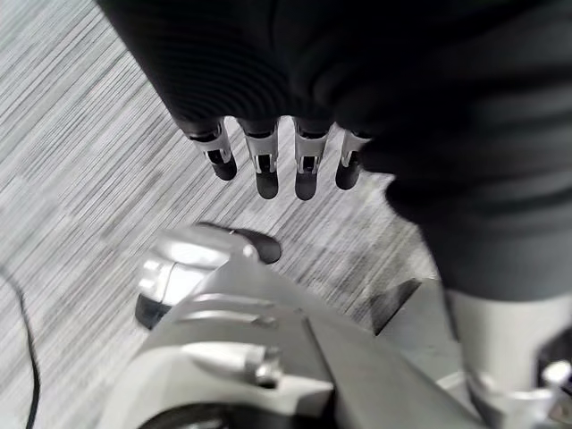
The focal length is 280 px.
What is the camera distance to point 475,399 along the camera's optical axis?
0.319 feet

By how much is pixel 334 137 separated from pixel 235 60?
51.3 centimetres

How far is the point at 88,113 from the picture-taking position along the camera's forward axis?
502 millimetres

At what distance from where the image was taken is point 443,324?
17.37 inches

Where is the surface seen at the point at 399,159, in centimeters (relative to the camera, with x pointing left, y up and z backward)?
(-2.4, 1.6, -6.2)

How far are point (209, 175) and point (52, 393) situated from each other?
49.8cm

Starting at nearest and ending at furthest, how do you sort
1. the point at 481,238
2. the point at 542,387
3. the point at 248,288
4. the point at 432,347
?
1. the point at 481,238
2. the point at 542,387
3. the point at 248,288
4. the point at 432,347

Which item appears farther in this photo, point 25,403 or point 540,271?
point 25,403

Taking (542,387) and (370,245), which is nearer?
(542,387)

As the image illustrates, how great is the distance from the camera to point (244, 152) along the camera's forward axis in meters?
0.532

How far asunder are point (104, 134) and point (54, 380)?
1.512 ft

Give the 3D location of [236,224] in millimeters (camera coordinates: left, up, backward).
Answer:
(109, 12, -538)

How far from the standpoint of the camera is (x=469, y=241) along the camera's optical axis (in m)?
0.063

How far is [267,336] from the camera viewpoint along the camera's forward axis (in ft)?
0.369

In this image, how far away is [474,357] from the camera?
0.089 metres

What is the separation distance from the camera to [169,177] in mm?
521

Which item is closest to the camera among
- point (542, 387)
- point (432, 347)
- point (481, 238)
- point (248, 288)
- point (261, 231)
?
point (481, 238)

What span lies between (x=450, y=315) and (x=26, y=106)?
2.309 feet

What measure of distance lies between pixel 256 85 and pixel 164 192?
0.502 metres

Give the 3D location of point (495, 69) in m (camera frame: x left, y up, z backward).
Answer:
(-0.031, 0.025, -0.043)

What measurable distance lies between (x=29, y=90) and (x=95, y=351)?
1.587 ft

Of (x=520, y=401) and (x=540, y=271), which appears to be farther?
(x=520, y=401)

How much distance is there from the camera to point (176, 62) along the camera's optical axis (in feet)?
0.227
